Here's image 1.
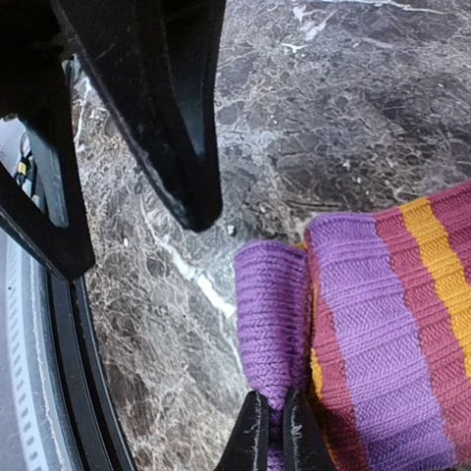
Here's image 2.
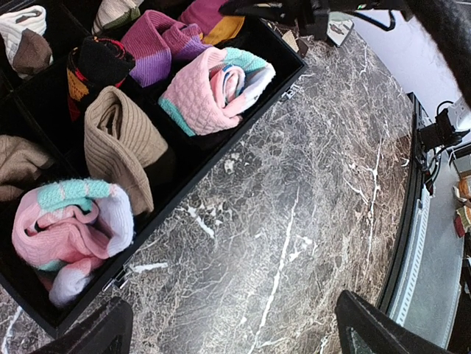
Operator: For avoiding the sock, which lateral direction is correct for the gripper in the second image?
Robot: right
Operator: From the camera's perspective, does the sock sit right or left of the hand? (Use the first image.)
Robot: right
